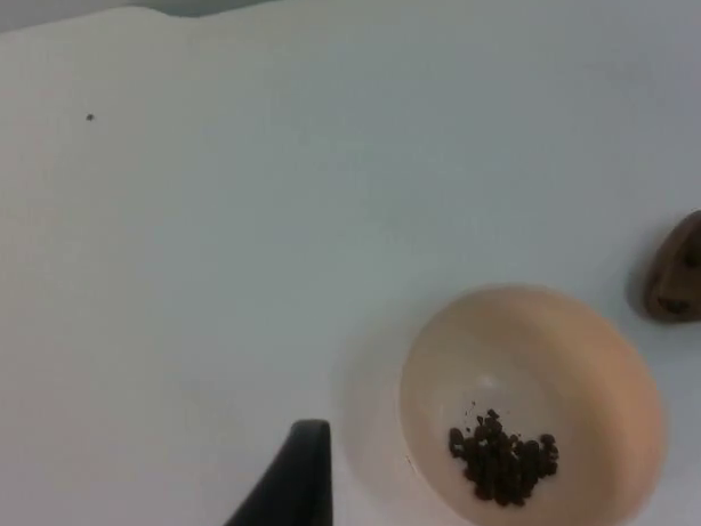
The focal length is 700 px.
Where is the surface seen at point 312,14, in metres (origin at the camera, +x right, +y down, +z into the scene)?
(-0.032, -0.207, 0.590)

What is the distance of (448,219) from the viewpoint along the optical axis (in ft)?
1.671

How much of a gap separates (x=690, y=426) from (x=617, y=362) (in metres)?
0.096

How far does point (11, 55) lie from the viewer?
0.540 meters

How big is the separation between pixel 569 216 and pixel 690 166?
116 millimetres

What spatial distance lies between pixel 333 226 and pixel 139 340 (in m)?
0.153

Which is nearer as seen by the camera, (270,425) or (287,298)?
(270,425)

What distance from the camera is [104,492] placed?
40.1cm

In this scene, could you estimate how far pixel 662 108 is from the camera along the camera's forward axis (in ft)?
1.895

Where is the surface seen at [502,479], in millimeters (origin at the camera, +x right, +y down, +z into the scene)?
(91, 130, 420)

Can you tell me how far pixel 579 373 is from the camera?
42.6 cm

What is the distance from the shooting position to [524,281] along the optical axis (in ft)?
1.612

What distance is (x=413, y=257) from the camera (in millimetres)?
492

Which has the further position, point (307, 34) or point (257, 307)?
point (307, 34)

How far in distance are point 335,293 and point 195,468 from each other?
14.2cm

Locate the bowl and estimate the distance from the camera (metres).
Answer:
[529, 366], 0.443 metres

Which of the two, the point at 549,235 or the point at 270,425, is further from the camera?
the point at 549,235

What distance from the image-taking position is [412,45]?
0.585 meters
